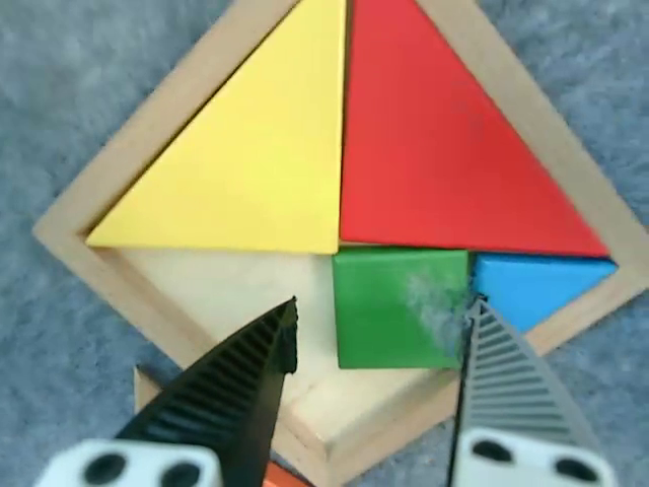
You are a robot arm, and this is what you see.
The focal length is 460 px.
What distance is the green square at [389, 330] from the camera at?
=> 126 mm
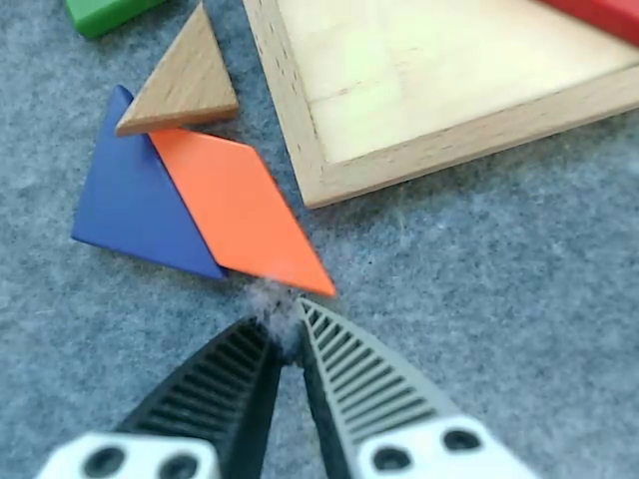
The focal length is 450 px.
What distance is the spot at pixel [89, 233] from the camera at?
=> 129 mm
